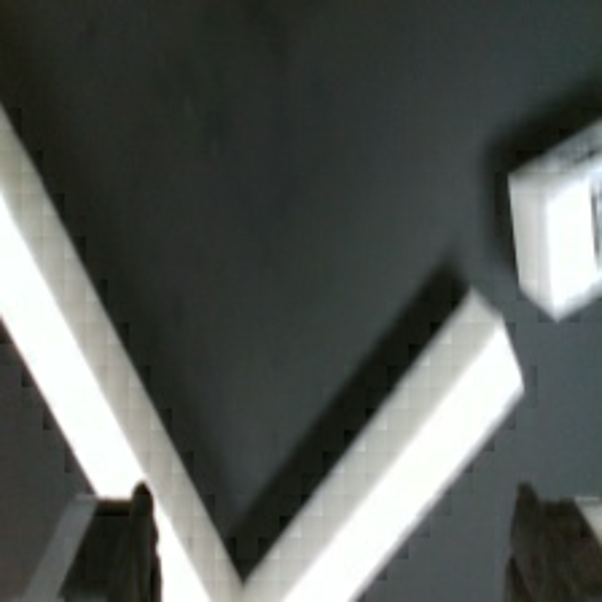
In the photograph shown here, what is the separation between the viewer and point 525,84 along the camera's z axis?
20.9 cm

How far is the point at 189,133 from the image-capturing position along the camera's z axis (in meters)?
0.199

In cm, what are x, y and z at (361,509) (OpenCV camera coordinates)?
(2.7, 5.7, 20.2)

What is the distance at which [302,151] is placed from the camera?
0.204 meters

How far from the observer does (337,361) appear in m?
0.220

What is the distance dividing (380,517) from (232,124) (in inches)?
4.98

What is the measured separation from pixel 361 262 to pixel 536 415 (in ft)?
0.363

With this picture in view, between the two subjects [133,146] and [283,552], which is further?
[283,552]

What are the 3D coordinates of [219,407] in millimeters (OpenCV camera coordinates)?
(-44, 32, 217)

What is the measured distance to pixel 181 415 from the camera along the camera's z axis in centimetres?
21.7

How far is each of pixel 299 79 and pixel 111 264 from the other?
10.3 centimetres

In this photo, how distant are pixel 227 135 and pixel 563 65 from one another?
165mm

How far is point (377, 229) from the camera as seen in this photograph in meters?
0.212

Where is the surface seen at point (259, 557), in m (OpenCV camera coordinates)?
(-0.025, 0.080, 0.232)

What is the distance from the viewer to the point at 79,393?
185 millimetres

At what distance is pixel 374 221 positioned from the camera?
21.2cm

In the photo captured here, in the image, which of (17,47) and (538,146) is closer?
(17,47)

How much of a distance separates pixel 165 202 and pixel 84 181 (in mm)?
37

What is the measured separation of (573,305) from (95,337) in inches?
9.48

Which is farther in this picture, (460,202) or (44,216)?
(460,202)

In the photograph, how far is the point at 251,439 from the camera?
221 mm
